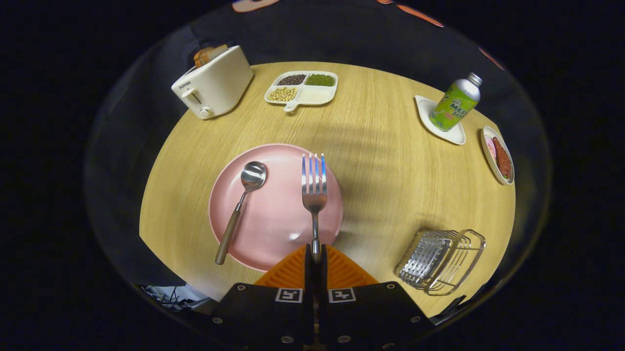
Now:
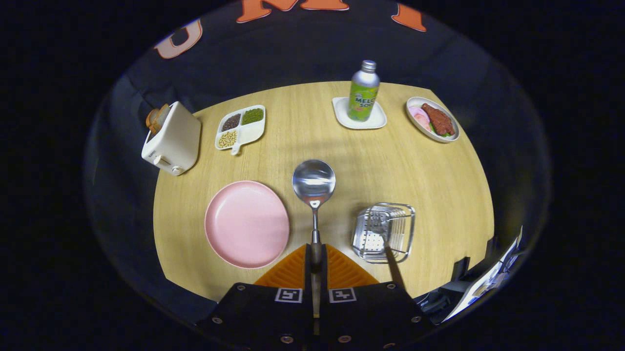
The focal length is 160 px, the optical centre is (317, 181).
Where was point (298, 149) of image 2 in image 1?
[370, 132]
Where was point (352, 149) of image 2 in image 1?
[430, 156]
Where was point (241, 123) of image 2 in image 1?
[305, 83]
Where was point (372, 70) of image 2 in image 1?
[477, 84]
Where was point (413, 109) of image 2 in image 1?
[487, 138]
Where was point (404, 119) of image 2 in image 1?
[477, 145]
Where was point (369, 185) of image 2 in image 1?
[438, 204]
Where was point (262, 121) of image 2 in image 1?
[332, 87]
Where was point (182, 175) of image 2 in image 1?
[209, 120]
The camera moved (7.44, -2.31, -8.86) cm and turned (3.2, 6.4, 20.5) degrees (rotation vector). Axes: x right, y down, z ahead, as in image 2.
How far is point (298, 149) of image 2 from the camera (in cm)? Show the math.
Same point in image 1: (370, 132)
Lens distortion: too large to triangulate
Depth ≈ 37.2 cm
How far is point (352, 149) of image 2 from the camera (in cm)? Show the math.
Same point in image 1: (430, 156)
Lens distortion: too large to triangulate
Depth ≈ 36.0 cm
